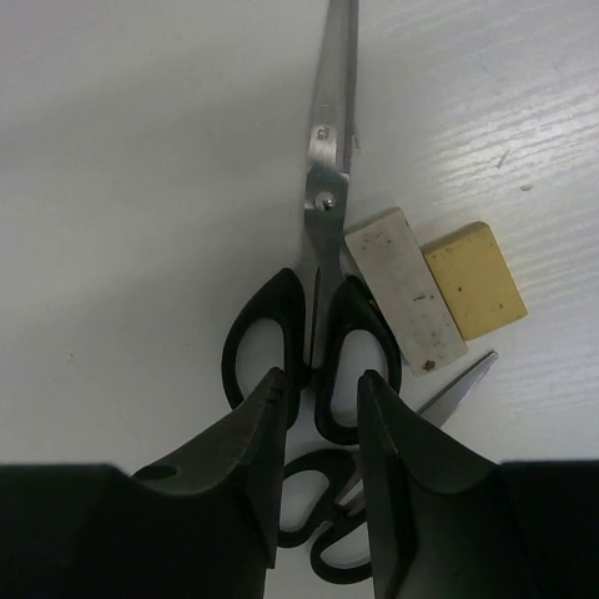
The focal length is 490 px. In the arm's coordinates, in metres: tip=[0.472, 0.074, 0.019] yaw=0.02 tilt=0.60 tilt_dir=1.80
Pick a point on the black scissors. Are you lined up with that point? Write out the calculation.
Black scissors: pixel (345, 308)
Where the gripper would land if lowered vertically: (332, 349)
Error right in the picture ≈ 0.004 m
Error up in the picture ≈ 0.015 m
Picture right, in the arm's axes = (cos(yaw), sin(yaw)) = (cos(0.02), sin(0.02)) = (1.000, 0.020)
Picture up, in the arm's axes = (-sin(yaw), cos(yaw)) = (-0.020, 1.000)
Move = error right · picture right + error up · picture up = 0.004 · (1.000, 0.020) + 0.015 · (-0.020, 1.000) = (0.004, 0.015) m
Goal = tip + move = (0.472, 0.074) + (0.004, 0.015) = (0.476, 0.089) m
Length of the move = √(0.004² + 0.015²) = 0.016 m
Lined up (within 0.02 m)? 0.016 < 0.02, so yes
